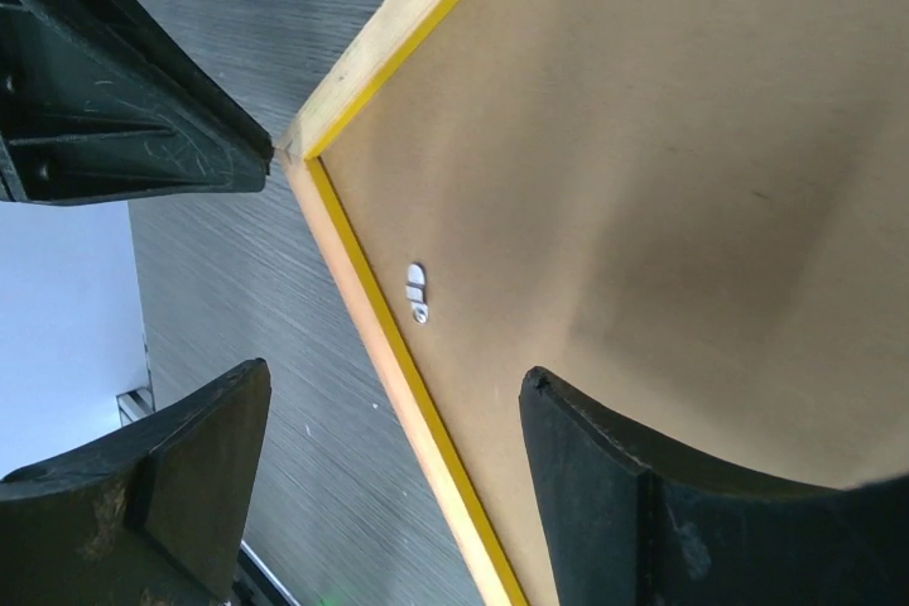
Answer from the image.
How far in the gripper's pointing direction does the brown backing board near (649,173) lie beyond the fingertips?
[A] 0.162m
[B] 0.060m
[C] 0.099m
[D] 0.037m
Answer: D
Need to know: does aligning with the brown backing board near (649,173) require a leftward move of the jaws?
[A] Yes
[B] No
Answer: B
